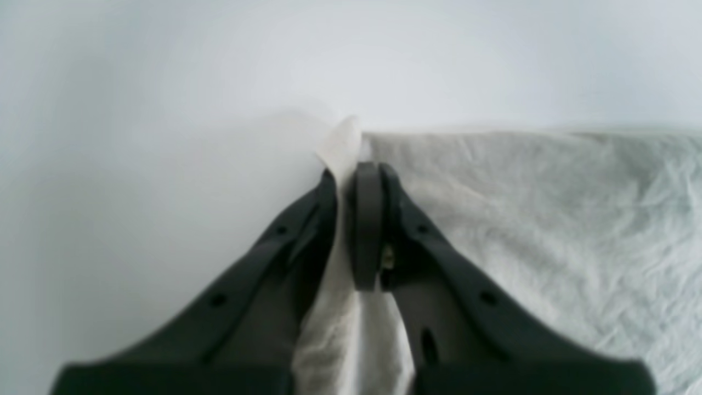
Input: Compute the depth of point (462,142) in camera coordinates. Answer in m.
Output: The distance from the camera to point (462,142) is 0.13 metres.
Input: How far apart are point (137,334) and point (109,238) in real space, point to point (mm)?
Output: From point (137,334) to point (109,238) it is 36 millimetres.
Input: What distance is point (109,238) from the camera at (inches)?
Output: The distance between the lens and point (109,238) is 4 inches.
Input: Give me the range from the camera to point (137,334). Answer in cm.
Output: From the lens, point (137,334) is about 11 centimetres away.
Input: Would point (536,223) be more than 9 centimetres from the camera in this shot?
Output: yes
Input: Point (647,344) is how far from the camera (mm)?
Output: Point (647,344) sits 133 millimetres from the camera.
